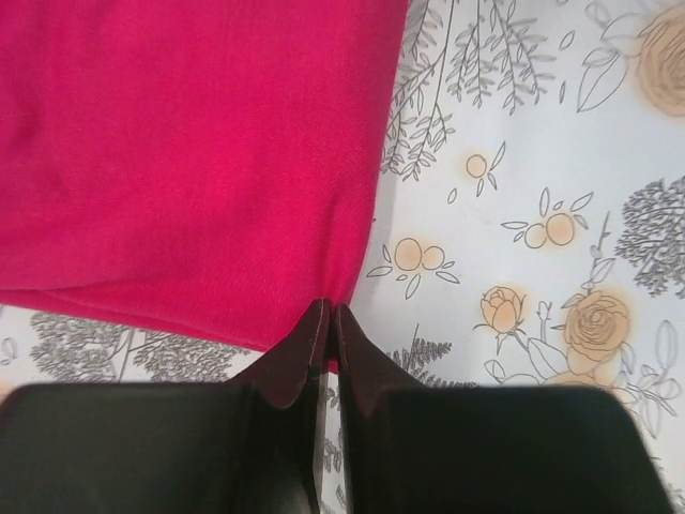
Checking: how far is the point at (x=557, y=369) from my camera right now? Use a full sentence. Looking through the camera, the point at (x=557, y=369) is about 171 millimeters away.
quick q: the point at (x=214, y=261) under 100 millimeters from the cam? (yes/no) no
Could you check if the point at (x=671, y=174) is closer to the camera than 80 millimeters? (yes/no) no
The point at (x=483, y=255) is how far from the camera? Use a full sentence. The point at (x=483, y=255) sits 166 millimeters from the camera.
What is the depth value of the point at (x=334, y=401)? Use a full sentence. The camera sees the point at (x=334, y=401) at a depth of 172 millimeters.
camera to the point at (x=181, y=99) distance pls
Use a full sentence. The camera sees the point at (x=181, y=99) at a depth of 154 millimeters.
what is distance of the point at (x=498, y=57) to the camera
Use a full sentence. The z-distance from the camera to the point at (x=498, y=57) is 158 millimeters.
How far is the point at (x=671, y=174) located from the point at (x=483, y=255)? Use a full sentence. The direct distance between the point at (x=671, y=174) and the point at (x=483, y=255) works out to 80 millimeters.
